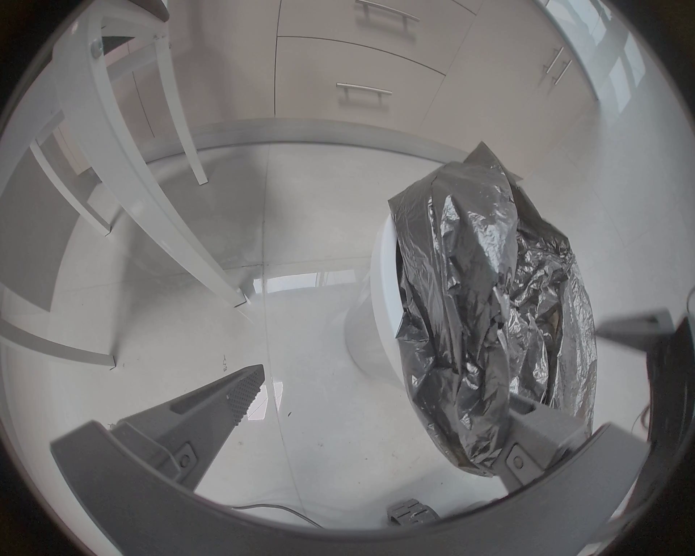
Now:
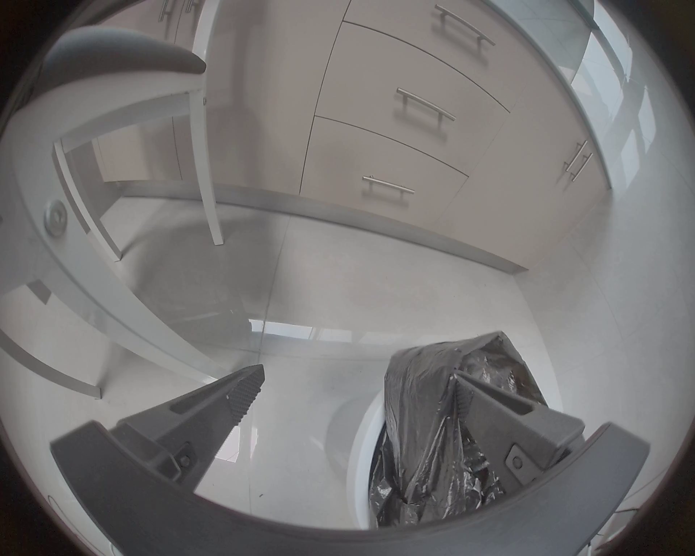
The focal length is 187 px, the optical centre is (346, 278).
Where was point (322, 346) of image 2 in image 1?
[325, 248]
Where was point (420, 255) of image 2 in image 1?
[409, 163]
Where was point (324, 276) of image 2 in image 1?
[315, 188]
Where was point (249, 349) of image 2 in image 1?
[252, 263]
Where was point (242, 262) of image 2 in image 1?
[230, 191]
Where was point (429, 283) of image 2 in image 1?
hidden
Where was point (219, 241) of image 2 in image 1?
[204, 179]
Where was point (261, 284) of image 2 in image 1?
[253, 205]
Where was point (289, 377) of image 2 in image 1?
[296, 281]
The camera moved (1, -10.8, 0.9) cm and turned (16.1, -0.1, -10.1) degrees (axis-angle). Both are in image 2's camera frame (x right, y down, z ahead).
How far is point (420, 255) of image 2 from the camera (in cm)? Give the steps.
Match in image 1: (409, 163)
Lens distortion: too large to triangulate
Estimated depth ~ 70.3 cm
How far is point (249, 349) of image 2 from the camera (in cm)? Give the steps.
Match in image 1: (252, 263)
Lens distortion: too large to triangulate
Estimated depth ~ 34.0 cm
